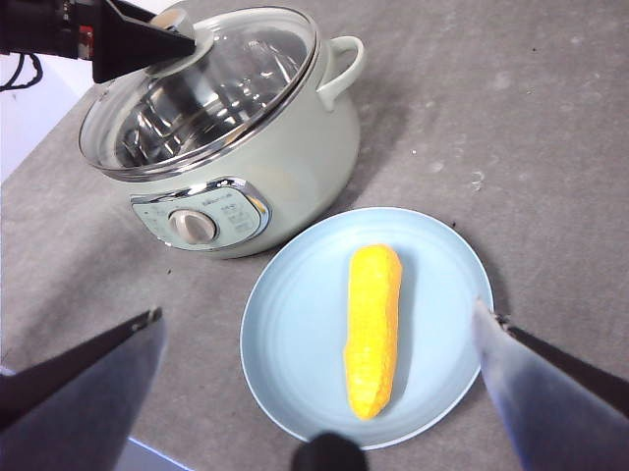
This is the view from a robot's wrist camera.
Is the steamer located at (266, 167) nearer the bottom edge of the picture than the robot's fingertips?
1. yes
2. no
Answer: 2
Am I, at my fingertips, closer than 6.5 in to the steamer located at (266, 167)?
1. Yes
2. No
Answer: 2
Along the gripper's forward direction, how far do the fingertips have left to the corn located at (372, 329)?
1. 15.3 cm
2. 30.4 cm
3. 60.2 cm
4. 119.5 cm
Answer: 1
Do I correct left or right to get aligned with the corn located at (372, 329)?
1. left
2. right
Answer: 2
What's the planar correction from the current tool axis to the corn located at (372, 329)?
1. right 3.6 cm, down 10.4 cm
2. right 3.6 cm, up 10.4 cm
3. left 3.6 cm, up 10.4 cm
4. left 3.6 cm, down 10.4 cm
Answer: 1
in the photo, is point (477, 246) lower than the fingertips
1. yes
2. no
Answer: 2
